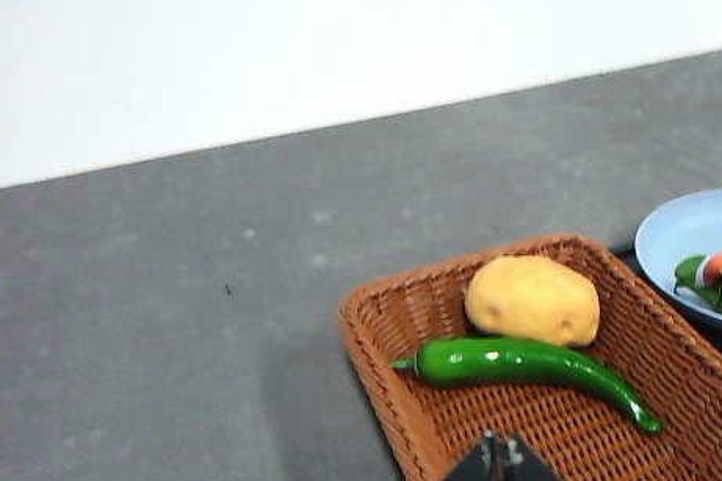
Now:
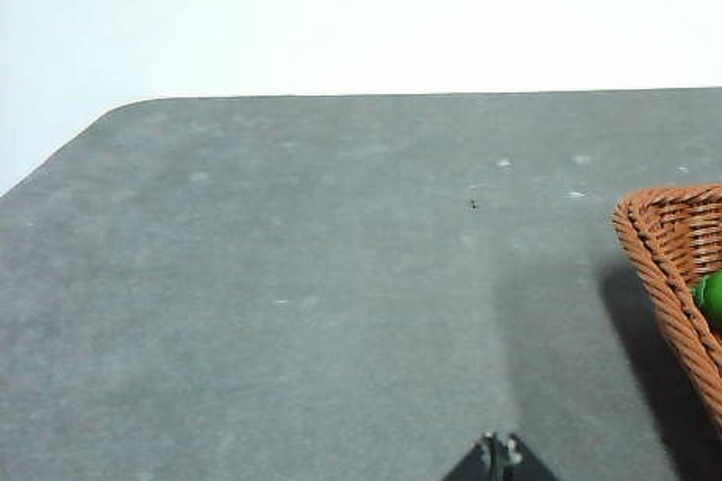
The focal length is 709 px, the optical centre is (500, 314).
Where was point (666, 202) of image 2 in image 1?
[379, 295]
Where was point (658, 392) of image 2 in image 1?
hidden
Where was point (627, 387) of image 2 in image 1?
[374, 450]
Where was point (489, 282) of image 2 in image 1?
[254, 375]
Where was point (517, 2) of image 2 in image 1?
[229, 62]
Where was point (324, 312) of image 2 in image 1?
[112, 443]
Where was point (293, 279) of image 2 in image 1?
[75, 414]
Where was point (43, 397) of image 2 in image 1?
out of view
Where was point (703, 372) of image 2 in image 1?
[405, 461]
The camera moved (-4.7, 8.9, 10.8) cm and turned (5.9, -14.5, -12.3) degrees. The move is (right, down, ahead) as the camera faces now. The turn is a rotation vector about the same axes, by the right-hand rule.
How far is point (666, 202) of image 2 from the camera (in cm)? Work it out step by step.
In image 1: (379, 295)
Lens distortion: small
Without the rotation = (379, 295) rotated by (-5.9, 14.5, 12.3) degrees = (557, 362)
Parallax in y = 362 − 202 = 160 px
Pixels from centre = 362 − 314 = 48 px
Depth = (focal length × move down − pixels from centre × move ahead) ÷ parallax = (709 × 8.9 − 48 × 10.8) ÷ 160 = (6310.1 − 518.4) ÷ 160 = 5791.7 ÷ 160 = 36.2 cm
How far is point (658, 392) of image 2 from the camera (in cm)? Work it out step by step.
In image 1: hidden, so can't triangulate
Estimated depth ≈ 33.1 cm
